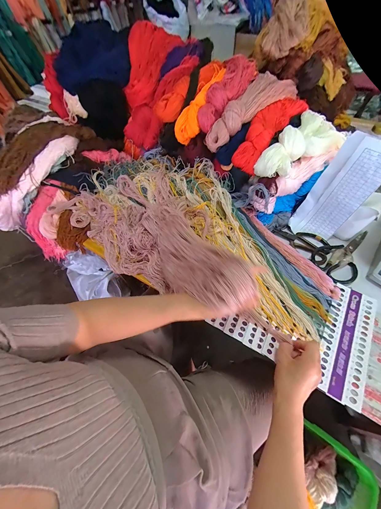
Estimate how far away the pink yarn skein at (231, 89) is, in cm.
54.9
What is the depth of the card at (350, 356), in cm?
41.4
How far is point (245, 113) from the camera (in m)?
0.525
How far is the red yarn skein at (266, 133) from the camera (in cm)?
55.6
